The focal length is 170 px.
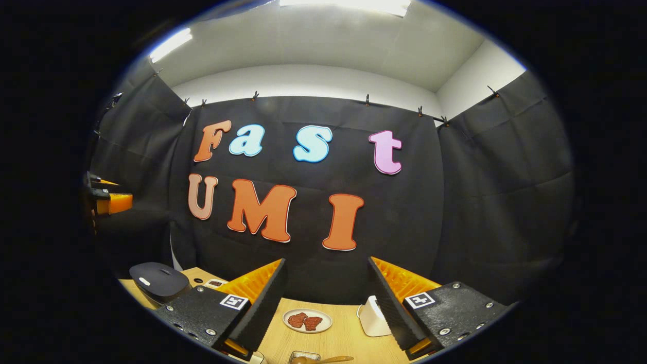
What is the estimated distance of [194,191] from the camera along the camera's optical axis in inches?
32.25

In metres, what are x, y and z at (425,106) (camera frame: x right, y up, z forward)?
(1.606, 1.380, 1.973)

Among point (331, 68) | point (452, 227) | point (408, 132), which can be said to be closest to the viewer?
point (452, 227)

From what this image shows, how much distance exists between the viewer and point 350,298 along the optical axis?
2.079 feet

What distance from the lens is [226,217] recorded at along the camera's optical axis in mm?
769

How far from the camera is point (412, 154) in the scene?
82.2 cm

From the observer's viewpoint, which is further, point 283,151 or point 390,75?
point 390,75

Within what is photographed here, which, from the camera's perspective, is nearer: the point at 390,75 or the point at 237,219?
the point at 237,219

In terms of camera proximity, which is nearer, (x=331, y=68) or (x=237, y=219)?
(x=237, y=219)

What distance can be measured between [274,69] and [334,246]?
2.503 metres

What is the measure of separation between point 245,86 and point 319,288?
2441 mm

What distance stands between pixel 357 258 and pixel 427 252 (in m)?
0.390

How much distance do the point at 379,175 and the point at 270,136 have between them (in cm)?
62.9

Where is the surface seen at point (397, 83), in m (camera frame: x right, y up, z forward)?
(1.184, 1.841, 2.037)

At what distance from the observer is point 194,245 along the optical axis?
2.460 feet

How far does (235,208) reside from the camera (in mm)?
765

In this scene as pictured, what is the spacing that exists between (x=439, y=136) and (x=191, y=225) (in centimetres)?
181.6

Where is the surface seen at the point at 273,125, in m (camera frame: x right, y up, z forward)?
(-0.289, 0.372, 0.870)

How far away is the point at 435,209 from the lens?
735 mm

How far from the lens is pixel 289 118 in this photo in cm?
87.7

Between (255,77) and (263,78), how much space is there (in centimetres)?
13.1

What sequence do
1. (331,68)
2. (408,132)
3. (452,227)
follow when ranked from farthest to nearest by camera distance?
(331,68) > (408,132) > (452,227)

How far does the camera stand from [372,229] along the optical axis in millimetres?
724
